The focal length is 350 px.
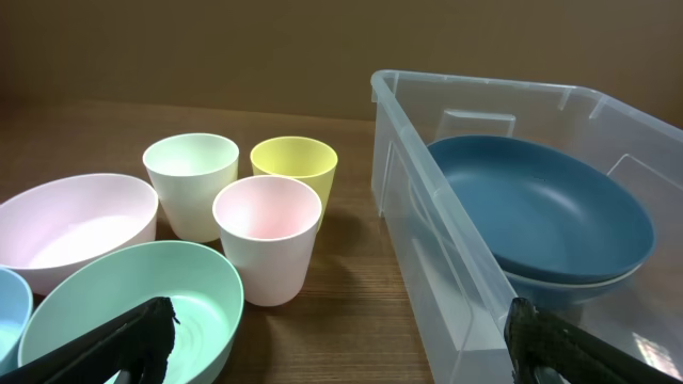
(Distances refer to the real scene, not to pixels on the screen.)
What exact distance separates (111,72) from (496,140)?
1.892 feet

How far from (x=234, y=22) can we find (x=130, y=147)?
0.234 metres

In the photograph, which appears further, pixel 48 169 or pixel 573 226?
pixel 48 169

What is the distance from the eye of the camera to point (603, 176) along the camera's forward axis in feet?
1.110

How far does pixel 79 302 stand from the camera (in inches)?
8.86

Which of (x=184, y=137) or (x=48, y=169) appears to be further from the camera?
(x=48, y=169)

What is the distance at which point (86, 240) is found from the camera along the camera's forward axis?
309 millimetres

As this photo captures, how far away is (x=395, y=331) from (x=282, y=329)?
0.086 m

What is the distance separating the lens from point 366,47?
21.23 inches

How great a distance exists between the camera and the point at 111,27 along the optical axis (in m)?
0.508

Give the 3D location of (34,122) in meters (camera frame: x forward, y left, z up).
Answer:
(0.484, 0.435, 0.100)

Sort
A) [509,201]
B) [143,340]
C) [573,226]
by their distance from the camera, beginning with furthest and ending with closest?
[509,201]
[573,226]
[143,340]

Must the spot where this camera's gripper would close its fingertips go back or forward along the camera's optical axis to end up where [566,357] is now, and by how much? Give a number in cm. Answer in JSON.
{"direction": "back", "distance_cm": 2.5}

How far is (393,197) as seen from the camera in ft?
1.077

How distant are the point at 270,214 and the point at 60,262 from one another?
0.597ft

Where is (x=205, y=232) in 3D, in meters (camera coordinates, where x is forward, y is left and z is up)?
(0.311, 0.124, -0.035)

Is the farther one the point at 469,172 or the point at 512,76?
the point at 512,76

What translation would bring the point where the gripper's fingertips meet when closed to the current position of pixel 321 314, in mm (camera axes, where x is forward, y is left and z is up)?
(178, 16, -62)

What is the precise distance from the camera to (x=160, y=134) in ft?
1.605

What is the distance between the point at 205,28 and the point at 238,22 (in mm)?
51

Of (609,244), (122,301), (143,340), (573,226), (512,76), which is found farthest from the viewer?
(512,76)

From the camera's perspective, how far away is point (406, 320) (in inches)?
10.85

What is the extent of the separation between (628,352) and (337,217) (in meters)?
0.273

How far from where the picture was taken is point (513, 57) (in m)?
0.556

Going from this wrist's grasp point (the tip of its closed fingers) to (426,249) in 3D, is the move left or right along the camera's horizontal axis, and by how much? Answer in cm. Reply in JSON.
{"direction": "right", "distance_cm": 5.7}

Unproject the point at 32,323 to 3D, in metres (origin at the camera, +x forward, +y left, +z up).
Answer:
(0.195, 0.176, -0.075)

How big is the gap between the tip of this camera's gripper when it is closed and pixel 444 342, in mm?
144
